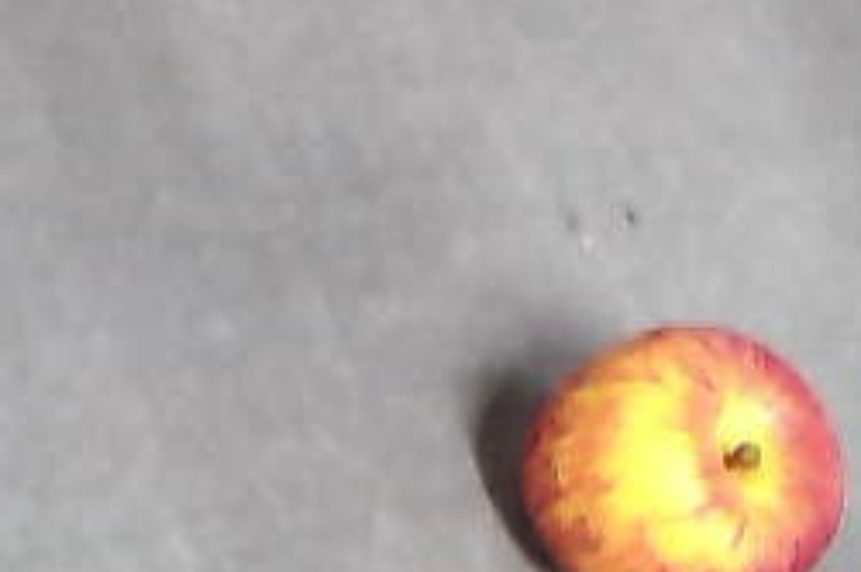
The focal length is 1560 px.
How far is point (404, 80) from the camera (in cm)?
46.5
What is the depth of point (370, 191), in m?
0.441
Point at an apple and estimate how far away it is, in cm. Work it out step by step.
Location: (683, 456)
Edge pixels: (544, 547), (822, 408)
Apparent span = sqrt((822 - 544)^2 + (547 - 408)^2) = 311 px
Real span: about 7.9 cm
Depth = focal length * real span / apparent span = 1560 * 7.9 / 311 = 39.6 cm
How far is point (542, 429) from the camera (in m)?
0.406
